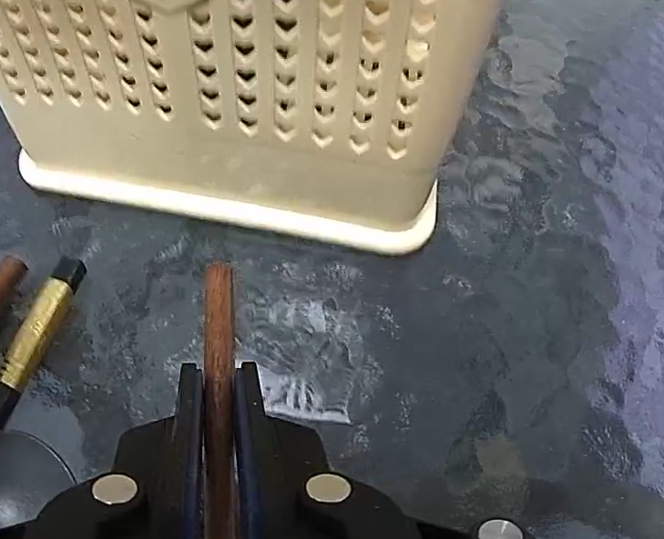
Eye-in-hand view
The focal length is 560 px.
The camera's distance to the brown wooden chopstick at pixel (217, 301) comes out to 13.8 centimeters.
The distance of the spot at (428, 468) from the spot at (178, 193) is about 10.3 centimeters.
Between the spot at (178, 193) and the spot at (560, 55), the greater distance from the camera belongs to the spot at (560, 55).
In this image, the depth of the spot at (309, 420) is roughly 13.4 centimeters.
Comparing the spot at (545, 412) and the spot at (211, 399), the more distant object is the spot at (545, 412).
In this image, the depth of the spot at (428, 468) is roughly 13.0 centimeters.
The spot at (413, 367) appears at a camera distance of 14.5 centimeters.
